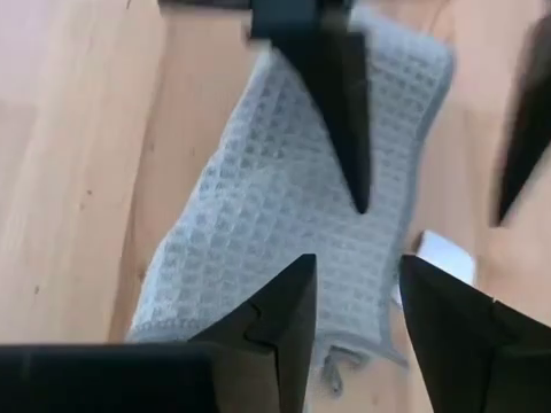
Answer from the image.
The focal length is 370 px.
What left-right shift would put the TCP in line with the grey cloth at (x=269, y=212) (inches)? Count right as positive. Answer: -1.3
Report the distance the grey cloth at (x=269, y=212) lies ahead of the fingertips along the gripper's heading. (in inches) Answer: 1.7
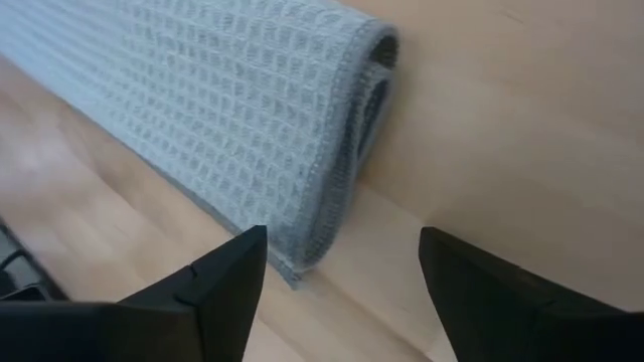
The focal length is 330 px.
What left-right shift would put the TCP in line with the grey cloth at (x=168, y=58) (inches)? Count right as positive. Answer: -2.9
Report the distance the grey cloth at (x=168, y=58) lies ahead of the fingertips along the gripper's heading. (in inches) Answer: 1.9
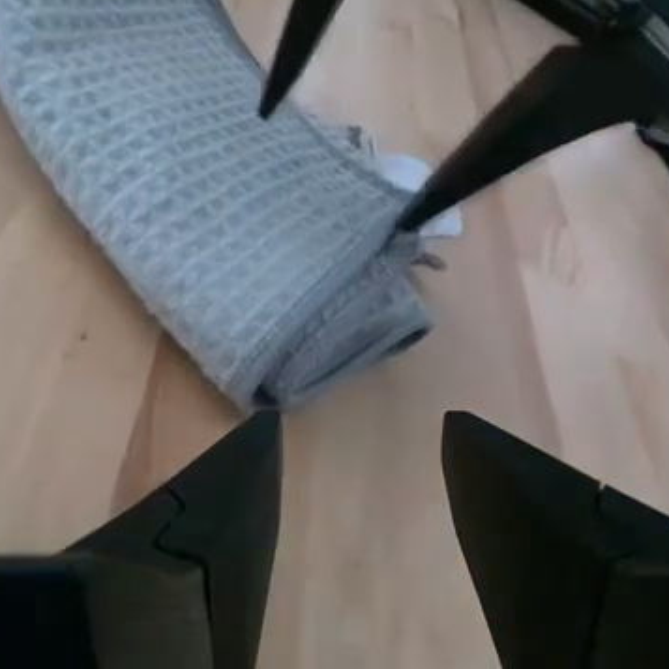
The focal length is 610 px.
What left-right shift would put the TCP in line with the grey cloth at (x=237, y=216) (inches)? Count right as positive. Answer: -1.2
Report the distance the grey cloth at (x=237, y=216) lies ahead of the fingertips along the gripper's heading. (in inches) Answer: 3.0
